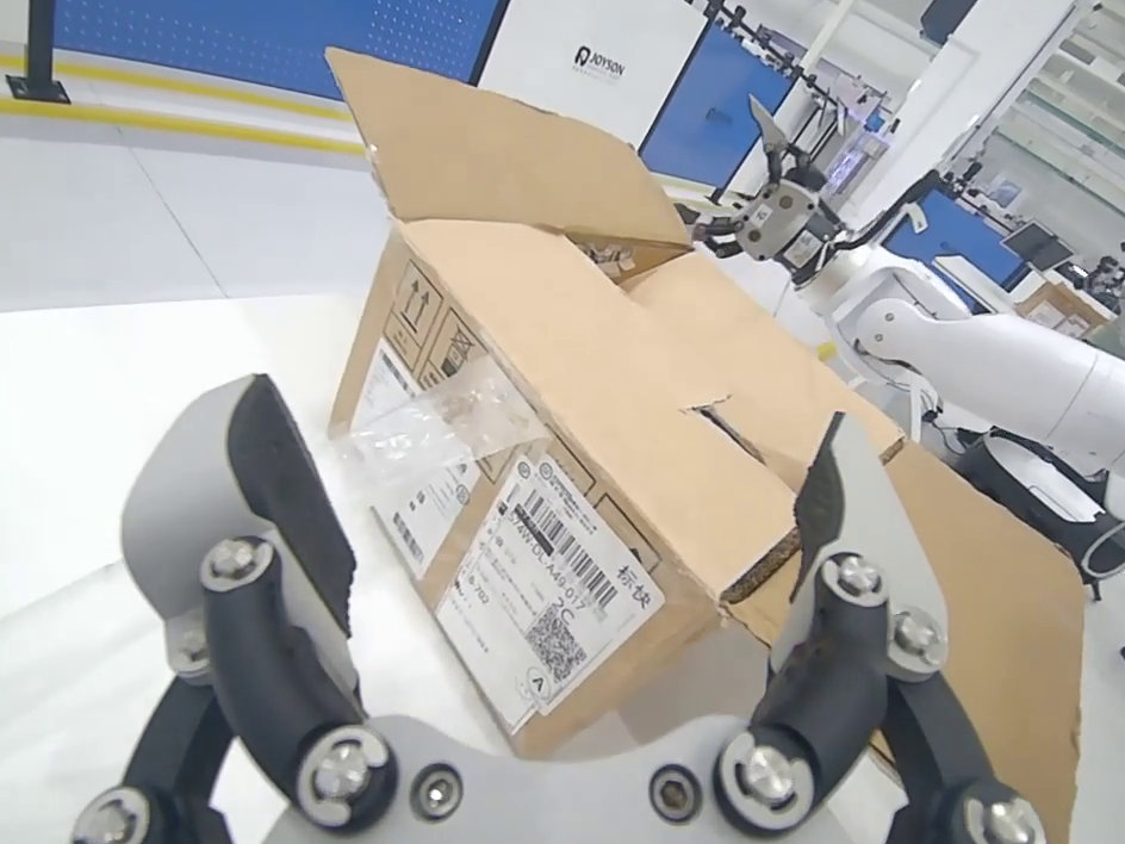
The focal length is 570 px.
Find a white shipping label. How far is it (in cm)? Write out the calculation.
Position in the image: (546, 595)
Edges: (479, 532), (593, 668)
Size in pixels = √((593 - 479)² + (668 - 532)²) = 177 px
Actual size ≈ 8.0 cm
Depth = focal length × actual size / size in pixels = 570 × 8.0 / 177 = 25.8 cm
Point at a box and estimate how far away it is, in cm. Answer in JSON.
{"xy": [535, 246], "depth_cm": 33.3}
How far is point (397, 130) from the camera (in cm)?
31.9
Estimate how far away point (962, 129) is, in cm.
549.5
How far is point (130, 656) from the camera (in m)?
0.239
